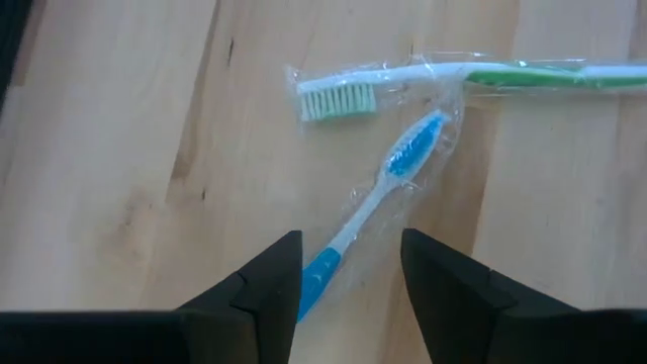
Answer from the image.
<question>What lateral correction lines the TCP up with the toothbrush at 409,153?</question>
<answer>Something like 2 cm to the right.</answer>
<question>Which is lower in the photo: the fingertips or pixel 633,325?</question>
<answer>Pixel 633,325 is lower in the photo.</answer>
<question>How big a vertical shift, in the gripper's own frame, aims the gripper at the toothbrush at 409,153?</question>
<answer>2 cm up in the tool frame.</answer>
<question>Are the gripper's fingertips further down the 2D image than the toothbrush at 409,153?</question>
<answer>Yes.</answer>
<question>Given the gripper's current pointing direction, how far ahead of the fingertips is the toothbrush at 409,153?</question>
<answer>Around 3 cm forward.</answer>
